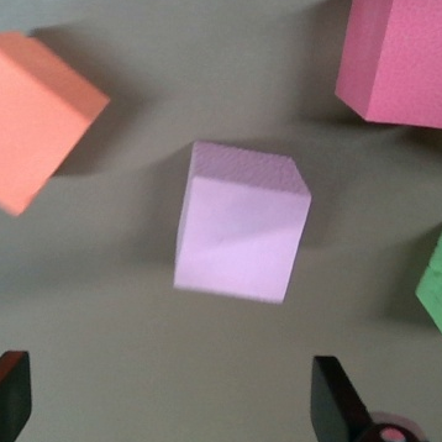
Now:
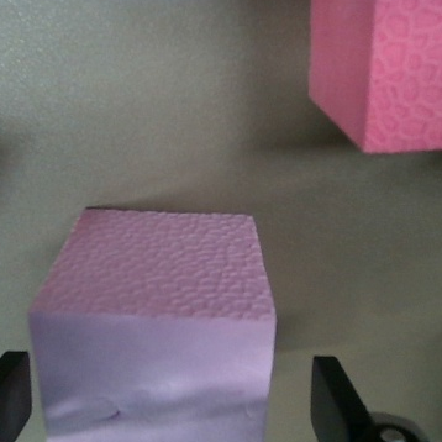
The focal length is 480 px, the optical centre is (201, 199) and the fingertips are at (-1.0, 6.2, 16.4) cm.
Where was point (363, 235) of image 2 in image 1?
[351, 179]
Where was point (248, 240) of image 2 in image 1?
[291, 167]
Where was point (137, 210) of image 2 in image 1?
[226, 145]
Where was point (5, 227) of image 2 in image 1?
[143, 147]
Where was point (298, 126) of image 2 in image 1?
[326, 109]
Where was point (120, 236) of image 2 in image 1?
[222, 155]
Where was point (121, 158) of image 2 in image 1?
[221, 114]
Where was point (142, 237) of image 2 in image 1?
[235, 157]
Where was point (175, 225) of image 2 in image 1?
[250, 155]
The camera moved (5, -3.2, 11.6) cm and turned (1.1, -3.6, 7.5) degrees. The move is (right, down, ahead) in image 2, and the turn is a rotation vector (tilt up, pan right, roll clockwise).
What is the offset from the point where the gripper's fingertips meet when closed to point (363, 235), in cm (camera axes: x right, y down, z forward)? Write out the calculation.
In image 1: (351, 179)
Lens distortion: small
Without the rotation = (351, 179) rotated by (-1.1, 3.6, -7.5) degrees = (381, 166)
Parallax in y = 166 - 235 = -69 px
Pixels from centre = 166 - 199 = -33 px
Depth = (focal length * move down - pixels from centre * move ahead) / parallax = (480 * (-3.2) - (-33) * 11.6) / (-69) = (-1536 - (-382.8)) / (-69) = -1153.2 / (-69) = 16.7 cm
Right of the camera = (x - centre x) * depth / focal length = (363 - 201) * 16.7 / 480 = 5.6 cm
Down from the camera = (y - centre y) * depth / focal length = (235 - 199) * 16.7 / 480 = 1.3 cm
Offset = (right, down, depth) - fingertips = (5.6, 1.3, 16.7) - (-1.0, 6.2, 16.4) = (6.6, -4.9, 0.3) cm
Would the fingertips close on that exact spot? no
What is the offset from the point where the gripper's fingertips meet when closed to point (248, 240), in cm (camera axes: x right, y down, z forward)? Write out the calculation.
In image 1: (291, 167)
Lens distortion: small
Without the rotation = (291, 167) rotated by (-1.1, 3.6, -7.5) degrees = (318, 162)
Parallax in y = 162 - 240 = -78 px
Pixels from centre = 162 - 199 = -37 px
Depth = (focal length * move down - pixels from centre * move ahead) / parallax = (480 * (-3.2) - (-37) * 11.6) / (-78) = (-1536 - (-429.2)) / (-78) = -1106.8 / (-78) = 14.2 cm
Right of the camera = (x - centre x) * depth / focal length = (248 - 201) * 14.2 / 480 = 1.4 cm
Down from the camera = (y - centre y) * depth / focal length = (240 - 199) * 14.2 / 480 = 1.2 cm
Offset = (right, down, depth) - fingertips = (1.4, 1.2, 14.2) - (-1.0, 6.2, 16.4) = (2.4, -5.0, -2.2) cm
Would the fingertips close on that exact spot? no
